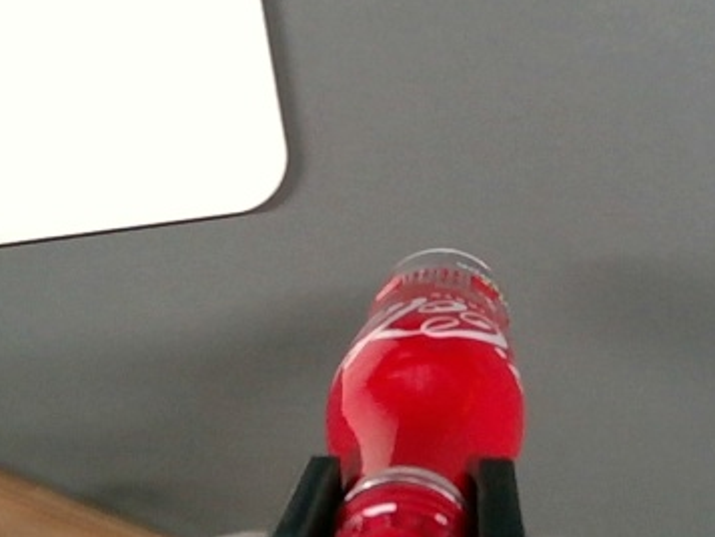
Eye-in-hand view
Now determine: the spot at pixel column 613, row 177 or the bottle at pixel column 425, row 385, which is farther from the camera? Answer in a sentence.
Between the spot at pixel column 613, row 177 and the bottle at pixel column 425, row 385, the greater distance from the camera belongs to the spot at pixel column 613, row 177.
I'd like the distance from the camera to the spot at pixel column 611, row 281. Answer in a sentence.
By my estimate, the spot at pixel column 611, row 281 is 46.5 centimeters from the camera.
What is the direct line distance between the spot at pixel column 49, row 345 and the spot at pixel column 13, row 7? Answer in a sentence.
A string stretched from the spot at pixel column 49, row 345 to the spot at pixel column 13, row 7 would measure 20.8 centimeters.
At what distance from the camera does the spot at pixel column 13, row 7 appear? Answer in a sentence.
By my estimate, the spot at pixel column 13, row 7 is 47.2 centimeters from the camera.
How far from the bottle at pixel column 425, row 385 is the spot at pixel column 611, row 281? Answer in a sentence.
The vector from the spot at pixel column 611, row 281 to the bottle at pixel column 425, row 385 has a length of 32.9 centimeters.
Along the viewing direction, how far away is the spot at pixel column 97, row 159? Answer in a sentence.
The range from the camera to the spot at pixel column 97, row 159 is 48.6 centimeters.
